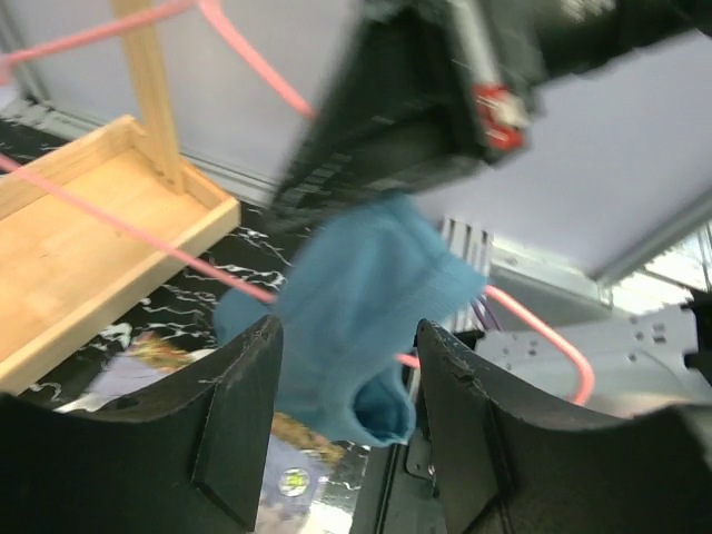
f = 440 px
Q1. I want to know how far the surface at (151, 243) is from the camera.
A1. 61.2 centimeters

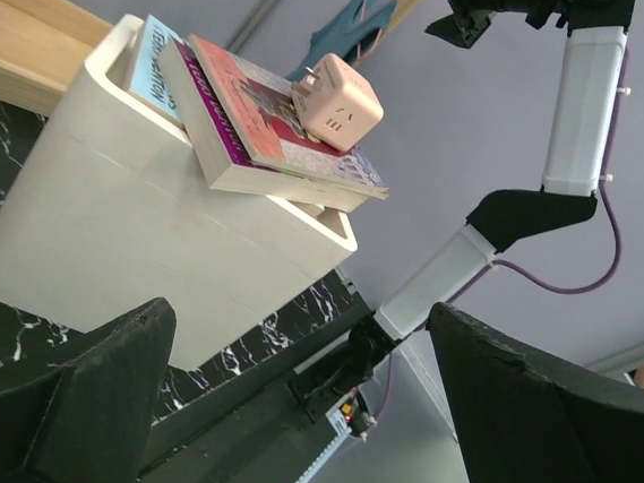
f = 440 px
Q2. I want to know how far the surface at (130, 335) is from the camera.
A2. 10.6 centimeters

